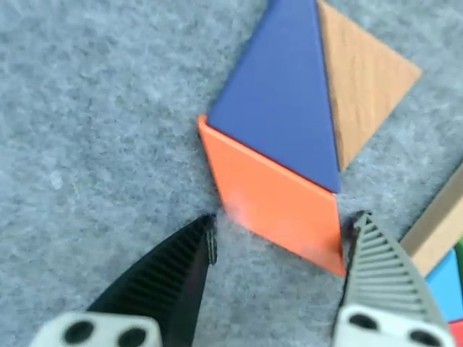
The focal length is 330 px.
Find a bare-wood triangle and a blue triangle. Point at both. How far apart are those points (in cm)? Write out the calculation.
Bare-wood triangle: pixel (362, 80), depth ≈ 8.6 cm
Blue triangle: pixel (282, 108), depth ≈ 9.0 cm
Difference in the image plane ≈ 2.1 cm
Depth difference = 9.0 - 8.6 = 0.4 cm
Straight-line distance = √(difference in the image plane² + depth difference²) = √(2.1² + 0.4²) = 2.1 cm
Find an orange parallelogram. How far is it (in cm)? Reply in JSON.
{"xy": [271, 206], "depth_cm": 10.5}
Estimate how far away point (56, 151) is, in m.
0.10
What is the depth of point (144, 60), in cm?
9.1
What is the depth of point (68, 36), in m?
0.09
